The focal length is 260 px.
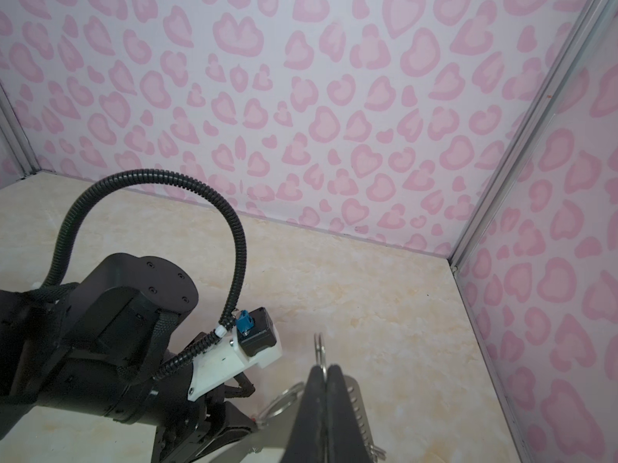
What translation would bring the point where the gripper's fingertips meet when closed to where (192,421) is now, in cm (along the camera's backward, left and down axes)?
(-14.2, 10.7, 10.7)

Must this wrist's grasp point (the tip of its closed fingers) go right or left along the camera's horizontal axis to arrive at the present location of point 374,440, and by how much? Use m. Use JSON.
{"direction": "right", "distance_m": 0.085}

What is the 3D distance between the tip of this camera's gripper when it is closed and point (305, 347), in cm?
36.6

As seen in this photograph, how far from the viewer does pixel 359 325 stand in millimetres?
478

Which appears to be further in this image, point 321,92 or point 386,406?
point 321,92

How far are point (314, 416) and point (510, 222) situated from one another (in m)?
0.627

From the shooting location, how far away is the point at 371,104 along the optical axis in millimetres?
537

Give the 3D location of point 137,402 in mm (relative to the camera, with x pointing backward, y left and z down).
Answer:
(-224, 142, 134)

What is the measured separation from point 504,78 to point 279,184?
51.2 centimetres

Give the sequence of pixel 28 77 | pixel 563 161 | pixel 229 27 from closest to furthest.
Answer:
pixel 563 161 → pixel 229 27 → pixel 28 77

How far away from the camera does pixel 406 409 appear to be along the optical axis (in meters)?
0.375

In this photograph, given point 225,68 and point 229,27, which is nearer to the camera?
point 229,27

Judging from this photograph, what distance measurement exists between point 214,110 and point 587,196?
0.717 metres

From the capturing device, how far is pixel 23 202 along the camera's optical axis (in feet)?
2.086

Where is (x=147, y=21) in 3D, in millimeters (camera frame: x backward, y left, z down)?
(-541, 321, -395)

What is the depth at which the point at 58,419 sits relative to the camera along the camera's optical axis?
33.2cm

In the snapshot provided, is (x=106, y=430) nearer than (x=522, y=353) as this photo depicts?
Yes

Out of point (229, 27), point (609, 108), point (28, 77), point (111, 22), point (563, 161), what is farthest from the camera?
point (28, 77)

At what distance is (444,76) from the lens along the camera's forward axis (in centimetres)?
48.4

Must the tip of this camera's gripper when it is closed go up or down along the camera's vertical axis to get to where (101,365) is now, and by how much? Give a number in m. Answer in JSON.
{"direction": "down", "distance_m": 0.046}

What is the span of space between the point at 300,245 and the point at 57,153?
71.3 cm

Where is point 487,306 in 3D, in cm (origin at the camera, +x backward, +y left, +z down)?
(-55.2, -39.9, 15.6)

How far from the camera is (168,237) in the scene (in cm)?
60.3

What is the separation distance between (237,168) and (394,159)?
38.7cm

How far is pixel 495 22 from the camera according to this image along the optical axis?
1.407 feet

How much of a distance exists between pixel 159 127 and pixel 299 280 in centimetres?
49.0

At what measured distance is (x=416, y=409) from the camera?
1.233 ft
